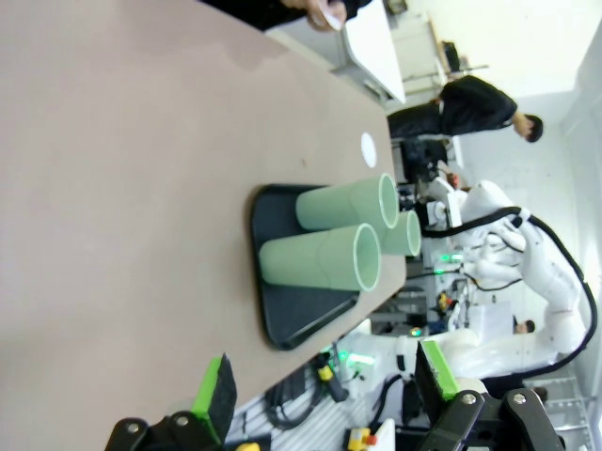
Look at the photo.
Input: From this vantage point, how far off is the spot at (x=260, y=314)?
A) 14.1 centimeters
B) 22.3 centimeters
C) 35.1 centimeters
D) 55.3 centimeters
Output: D
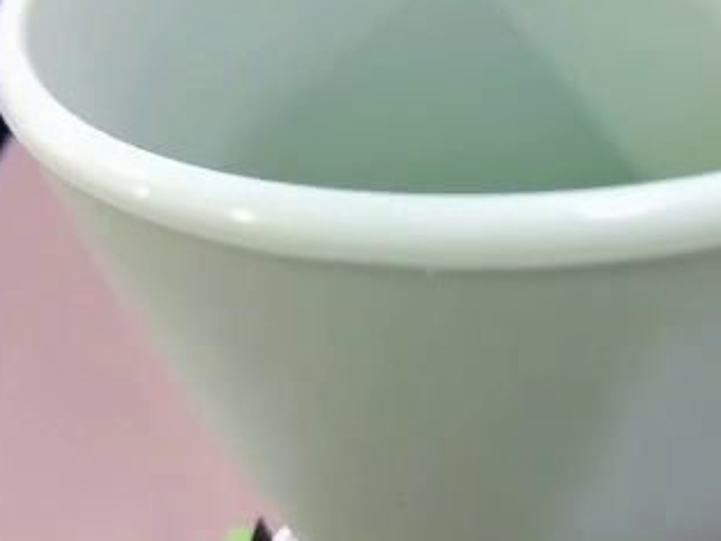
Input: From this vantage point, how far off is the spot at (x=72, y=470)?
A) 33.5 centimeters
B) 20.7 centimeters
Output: B
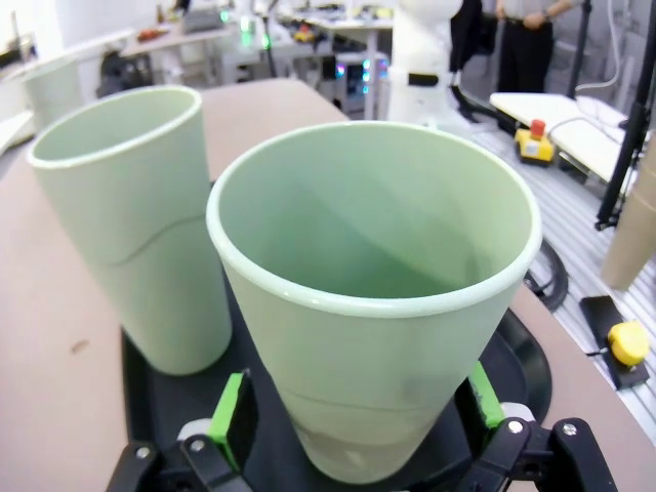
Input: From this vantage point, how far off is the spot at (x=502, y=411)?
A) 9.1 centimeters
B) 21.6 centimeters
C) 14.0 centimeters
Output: A
